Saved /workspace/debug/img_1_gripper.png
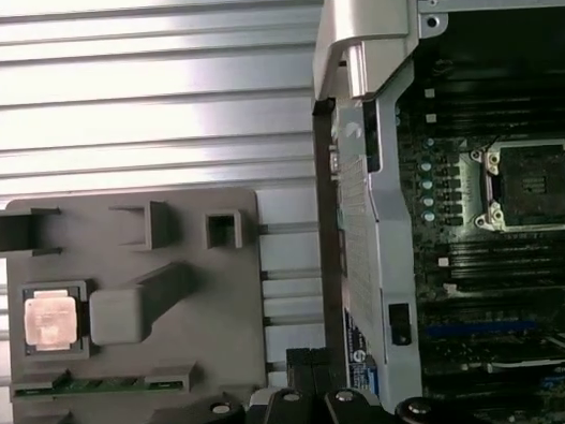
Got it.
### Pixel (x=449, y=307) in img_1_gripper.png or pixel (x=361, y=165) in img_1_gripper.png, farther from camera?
Pixel (x=449, y=307) in img_1_gripper.png.

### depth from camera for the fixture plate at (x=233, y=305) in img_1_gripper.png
36.7 cm.

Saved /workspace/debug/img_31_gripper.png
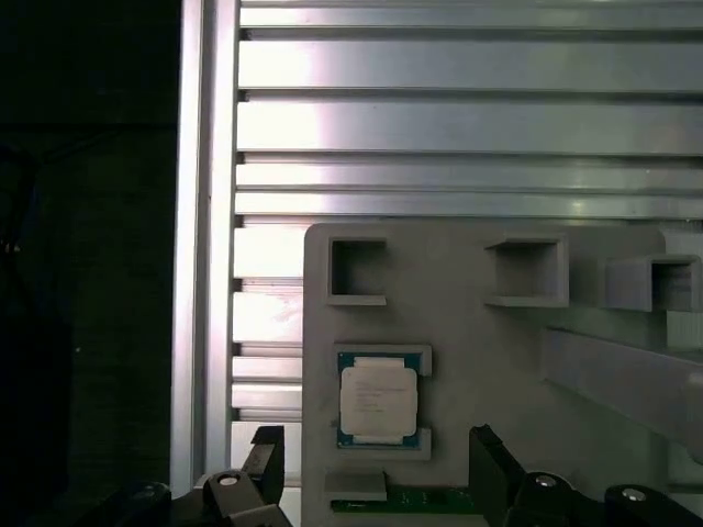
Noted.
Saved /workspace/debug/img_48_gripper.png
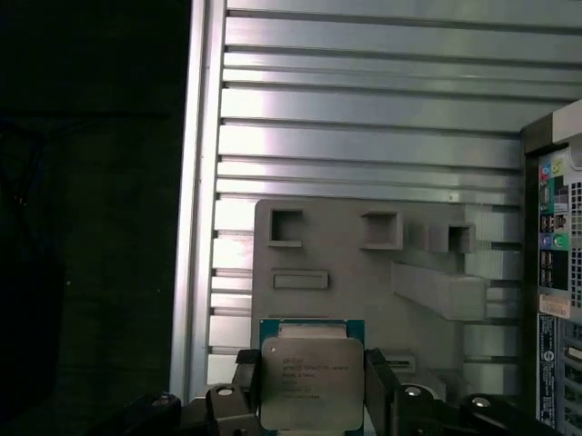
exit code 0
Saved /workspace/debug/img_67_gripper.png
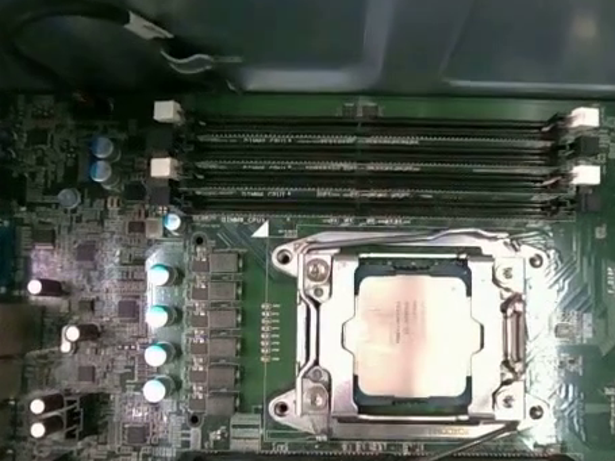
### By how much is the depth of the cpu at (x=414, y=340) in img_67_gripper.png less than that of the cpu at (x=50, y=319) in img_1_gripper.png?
16.4 cm.

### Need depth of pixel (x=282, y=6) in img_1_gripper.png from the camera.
37.3 cm.

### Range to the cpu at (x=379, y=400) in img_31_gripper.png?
24.4 cm.

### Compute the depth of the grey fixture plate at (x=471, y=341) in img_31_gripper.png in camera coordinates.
25.9 cm.

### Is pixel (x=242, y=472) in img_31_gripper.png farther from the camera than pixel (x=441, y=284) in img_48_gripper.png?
No.

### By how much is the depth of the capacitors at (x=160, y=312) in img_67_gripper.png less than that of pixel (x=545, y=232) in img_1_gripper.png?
15.8 cm.

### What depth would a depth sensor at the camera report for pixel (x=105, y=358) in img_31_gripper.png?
110.6 cm.

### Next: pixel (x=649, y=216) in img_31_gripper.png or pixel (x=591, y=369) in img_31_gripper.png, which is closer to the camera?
Pixel (x=591, y=369) in img_31_gripper.png.

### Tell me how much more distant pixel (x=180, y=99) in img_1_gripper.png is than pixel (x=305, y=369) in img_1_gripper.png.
22.8 cm.

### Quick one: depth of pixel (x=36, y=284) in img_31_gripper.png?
111.9 cm.

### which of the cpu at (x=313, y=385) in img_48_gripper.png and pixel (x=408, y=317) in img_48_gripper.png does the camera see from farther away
Pixel (x=408, y=317) in img_48_gripper.png.

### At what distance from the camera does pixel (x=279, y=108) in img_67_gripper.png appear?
20.9 cm.

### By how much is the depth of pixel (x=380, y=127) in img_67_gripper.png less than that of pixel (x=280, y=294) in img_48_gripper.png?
16.4 cm.

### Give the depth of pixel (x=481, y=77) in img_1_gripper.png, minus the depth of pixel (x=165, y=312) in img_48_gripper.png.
-84.0 cm.

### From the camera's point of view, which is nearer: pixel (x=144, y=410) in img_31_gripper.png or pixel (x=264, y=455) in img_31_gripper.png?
Pixel (x=264, y=455) in img_31_gripper.png.

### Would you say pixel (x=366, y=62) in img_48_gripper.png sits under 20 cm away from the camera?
No.

